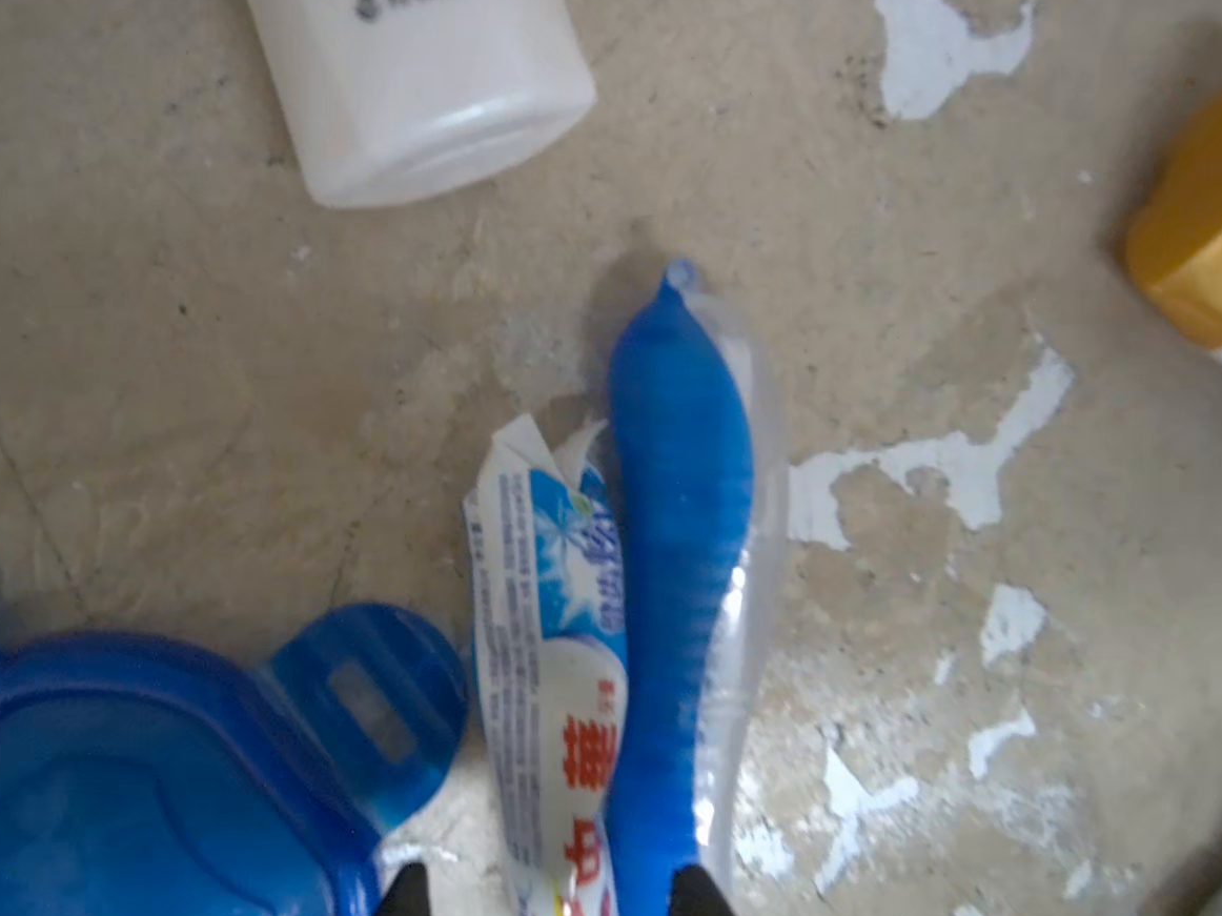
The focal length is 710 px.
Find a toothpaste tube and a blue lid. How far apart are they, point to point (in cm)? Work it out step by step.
Toothpaste tube: at (538, 514), depth ≈ 10.6 cm
Blue lid: at (68, 882), depth ≈ 10.9 cm
Offset in the image plane ≈ 8.9 cm
Depth offset = 10.9 − 10.6 = 0.3 cm
Total distance = √(offset in the image plane² + depth offset²) = √(8.9² + 0.3²) = 8.9 cm
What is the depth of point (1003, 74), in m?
0.12
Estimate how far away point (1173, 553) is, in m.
0.14
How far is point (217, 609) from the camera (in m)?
0.11
